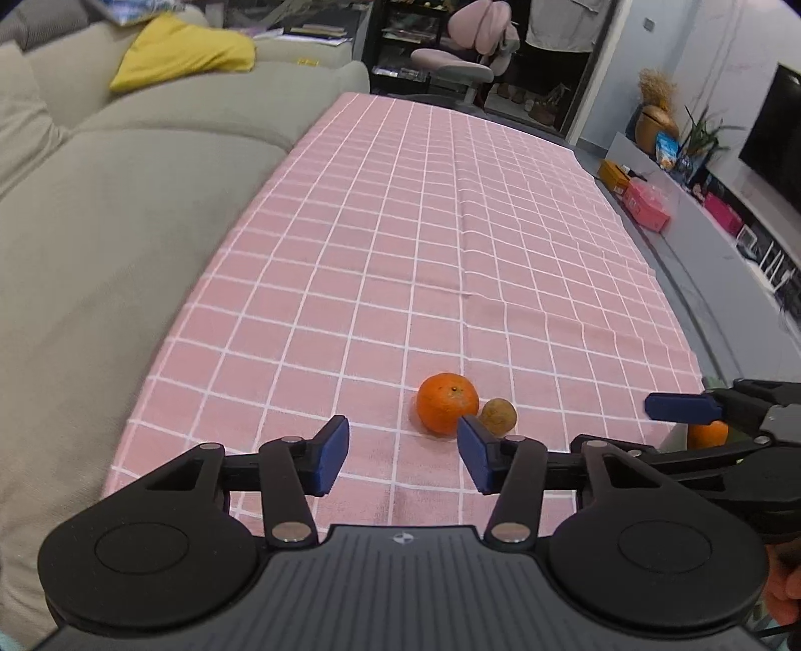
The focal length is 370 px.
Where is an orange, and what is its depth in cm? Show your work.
Location: (446, 396)
Edge pixels: (422, 422), (468, 380)
Size in pixels = sqrt((468 - 422)^2 + (422 - 380)^2) = 62 px
Physical size: about 4.3 cm
Depth = focal length * physical size / size in pixels = 370 * 4.3 / 62 = 25.7 cm
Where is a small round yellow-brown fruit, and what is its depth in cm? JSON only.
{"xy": [499, 416], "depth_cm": 25.8}
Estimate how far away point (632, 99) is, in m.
2.002
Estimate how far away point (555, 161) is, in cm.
73.9
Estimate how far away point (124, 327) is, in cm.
25.9
